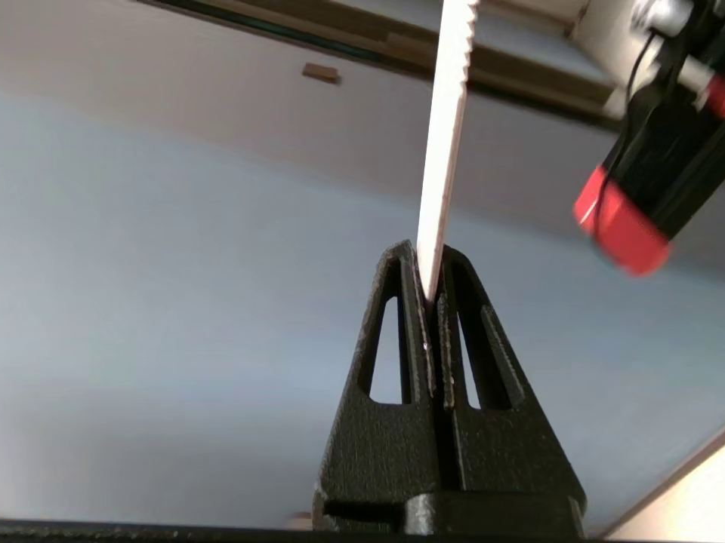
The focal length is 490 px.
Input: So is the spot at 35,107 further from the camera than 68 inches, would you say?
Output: No
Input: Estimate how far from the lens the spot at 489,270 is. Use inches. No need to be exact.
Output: I'd say 38 inches.
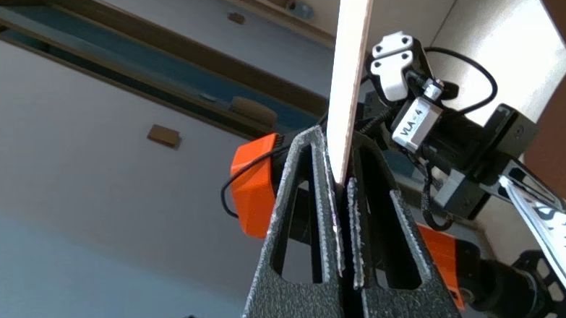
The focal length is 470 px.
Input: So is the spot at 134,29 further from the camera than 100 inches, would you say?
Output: No
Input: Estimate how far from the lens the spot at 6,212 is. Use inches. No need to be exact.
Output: I'd say 37 inches.
